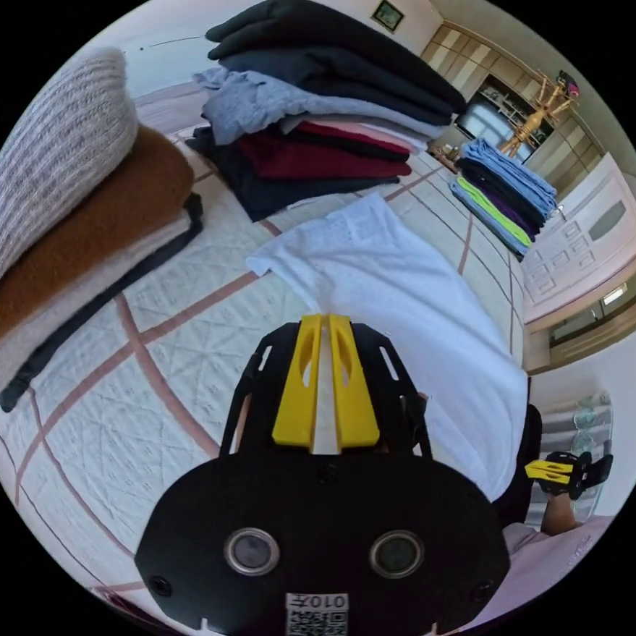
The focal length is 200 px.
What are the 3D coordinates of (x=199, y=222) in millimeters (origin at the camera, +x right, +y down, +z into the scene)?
(-164, -132, 235)

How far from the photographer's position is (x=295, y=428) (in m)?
0.064

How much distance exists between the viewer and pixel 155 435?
0.467 ft

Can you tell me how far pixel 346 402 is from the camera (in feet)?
0.239

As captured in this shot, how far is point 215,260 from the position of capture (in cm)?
23.5

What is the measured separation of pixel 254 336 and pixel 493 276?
0.659 m

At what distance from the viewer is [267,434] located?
6.2 cm

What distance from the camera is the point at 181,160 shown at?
0.442 feet

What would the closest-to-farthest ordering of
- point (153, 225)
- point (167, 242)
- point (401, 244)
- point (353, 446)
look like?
1. point (353, 446)
2. point (153, 225)
3. point (167, 242)
4. point (401, 244)

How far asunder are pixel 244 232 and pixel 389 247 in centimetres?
23.0

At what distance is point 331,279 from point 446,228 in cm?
44.0

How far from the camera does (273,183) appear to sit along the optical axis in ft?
0.863

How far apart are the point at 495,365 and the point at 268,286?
43.6cm

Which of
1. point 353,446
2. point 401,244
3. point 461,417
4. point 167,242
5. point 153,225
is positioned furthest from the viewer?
point 401,244

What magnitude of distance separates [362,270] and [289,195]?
0.166m

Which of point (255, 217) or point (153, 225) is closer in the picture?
point (153, 225)

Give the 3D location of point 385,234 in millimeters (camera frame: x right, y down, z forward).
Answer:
(116, -145, 323)

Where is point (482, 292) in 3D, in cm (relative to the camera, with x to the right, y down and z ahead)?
(39.9, -6.2, 39.6)

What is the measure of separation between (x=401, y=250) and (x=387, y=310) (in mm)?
126

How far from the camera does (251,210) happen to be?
0.266 metres

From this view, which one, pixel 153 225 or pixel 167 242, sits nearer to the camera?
pixel 153 225

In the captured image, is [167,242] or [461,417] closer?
[167,242]

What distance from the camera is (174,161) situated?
0.129 metres
